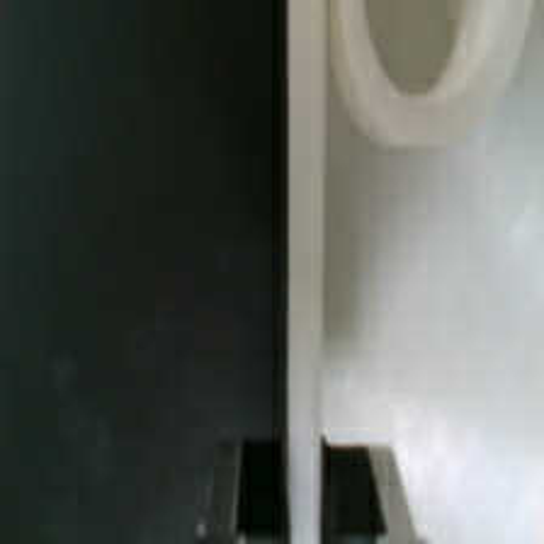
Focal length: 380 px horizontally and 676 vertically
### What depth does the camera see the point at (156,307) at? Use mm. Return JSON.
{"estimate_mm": 124}

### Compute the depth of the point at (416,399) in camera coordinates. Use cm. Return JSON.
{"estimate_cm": 11.7}

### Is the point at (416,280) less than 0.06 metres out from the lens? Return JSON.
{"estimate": false}

